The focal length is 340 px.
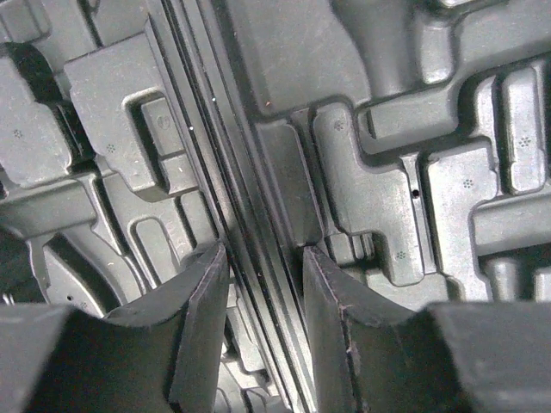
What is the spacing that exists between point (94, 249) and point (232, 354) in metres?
0.09

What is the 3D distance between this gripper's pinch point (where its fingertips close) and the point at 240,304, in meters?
0.03

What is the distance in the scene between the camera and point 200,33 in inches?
4.96

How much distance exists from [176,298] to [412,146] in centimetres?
10.5

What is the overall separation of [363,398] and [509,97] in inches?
4.57

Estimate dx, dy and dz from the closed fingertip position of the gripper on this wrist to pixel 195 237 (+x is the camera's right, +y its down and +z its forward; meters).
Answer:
(-0.034, -0.005, 0.011)

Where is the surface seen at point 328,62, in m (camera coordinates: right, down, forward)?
(0.022, -0.058, 0.131)

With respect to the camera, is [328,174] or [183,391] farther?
[328,174]

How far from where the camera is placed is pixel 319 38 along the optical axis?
0.13m

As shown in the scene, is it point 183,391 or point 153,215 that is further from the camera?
point 153,215

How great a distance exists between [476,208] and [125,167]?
5.80 inches

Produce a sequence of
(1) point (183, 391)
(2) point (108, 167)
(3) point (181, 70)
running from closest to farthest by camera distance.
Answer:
(1) point (183, 391)
(3) point (181, 70)
(2) point (108, 167)

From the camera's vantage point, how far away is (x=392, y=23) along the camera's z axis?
0.407 ft

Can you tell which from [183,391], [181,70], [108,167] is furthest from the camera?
[108,167]

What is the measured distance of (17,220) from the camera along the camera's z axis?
168 millimetres

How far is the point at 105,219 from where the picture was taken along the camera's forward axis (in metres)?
0.16

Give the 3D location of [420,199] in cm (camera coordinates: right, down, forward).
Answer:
(6.0, -0.4, 13.4)

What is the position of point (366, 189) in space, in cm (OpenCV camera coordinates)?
(3.8, -0.8, 13.4)

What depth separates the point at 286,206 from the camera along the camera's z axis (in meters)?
0.14

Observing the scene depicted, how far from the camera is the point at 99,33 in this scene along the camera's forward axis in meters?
0.13

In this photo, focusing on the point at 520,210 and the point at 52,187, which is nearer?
the point at 520,210

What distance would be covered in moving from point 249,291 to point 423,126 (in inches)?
3.99

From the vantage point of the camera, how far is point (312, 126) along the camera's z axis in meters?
0.14

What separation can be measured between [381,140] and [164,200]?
0.10 metres

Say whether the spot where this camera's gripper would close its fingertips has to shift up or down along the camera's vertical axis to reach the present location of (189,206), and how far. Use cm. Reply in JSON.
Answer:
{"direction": "up", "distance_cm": 2.0}

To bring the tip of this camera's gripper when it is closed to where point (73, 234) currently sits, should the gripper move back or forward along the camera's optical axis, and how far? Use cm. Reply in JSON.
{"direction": "forward", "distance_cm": 2.0}

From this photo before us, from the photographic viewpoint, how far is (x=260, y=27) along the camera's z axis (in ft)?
0.42
